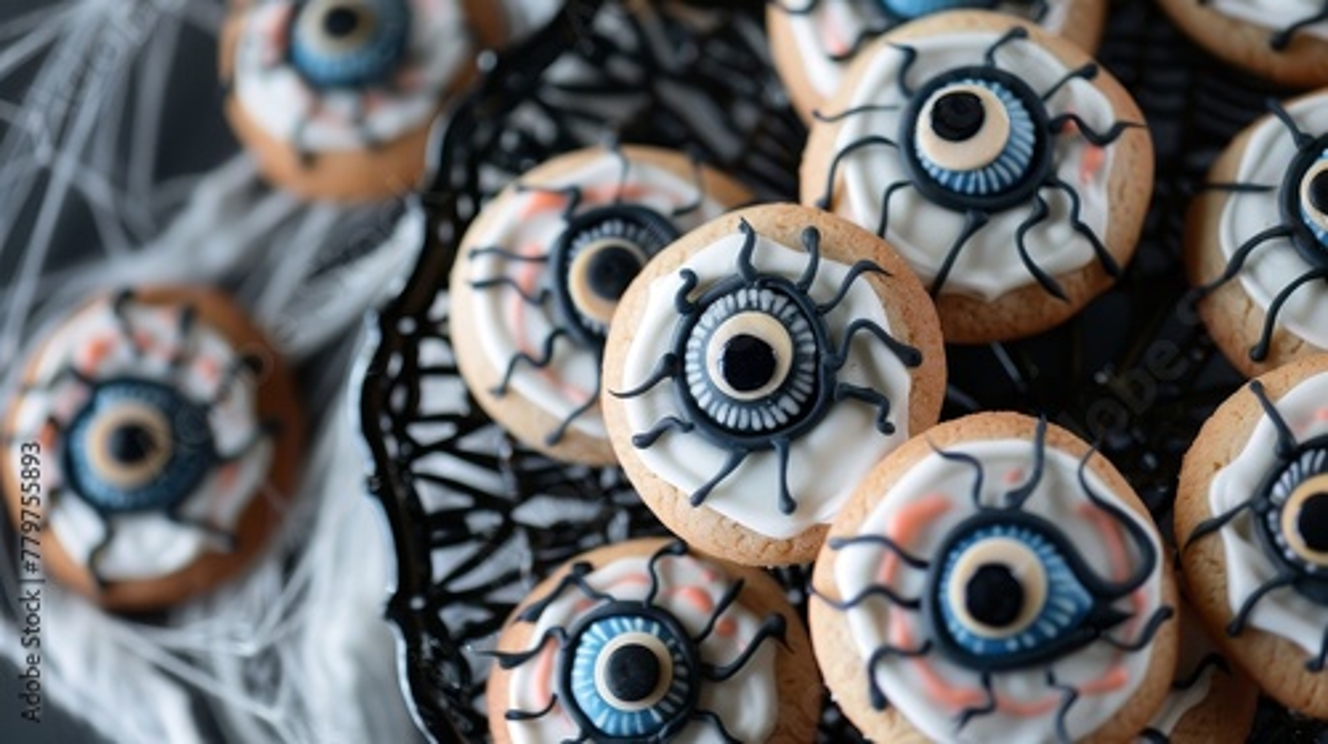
Check whether the eyeball cookie at (x=768, y=378) measures more than 29 mm from side to side.
Options: No | Yes
Answer: Yes
Which is nearer in depth, the blue iris icing at (x=136, y=447) or the decorated cookie top at (x=978, y=155)?
Options: the blue iris icing | the decorated cookie top
Answer: the decorated cookie top
Judging by the image, how wide do you think the blue iris icing at (x=136, y=447) is?
Options: 51 mm | 34 mm
Answer: 34 mm
Grasp planning: width of the white icing at (x=808, y=450)?
Options: 15 mm | 23 mm | 35 mm | 54 mm
Answer: 54 mm
Teleop here, how wide is the decorated cookie top at (x=978, y=155) so I can set the jaws?
Options: 21 mm | 37 mm | 65 mm
Answer: 65 mm
Determine the distance from the blue iris icing at (x=136, y=447) to the white icing at (x=808, y=450).
Options: 27 mm | 102 mm | 52 mm | 197 mm
Answer: 197 mm
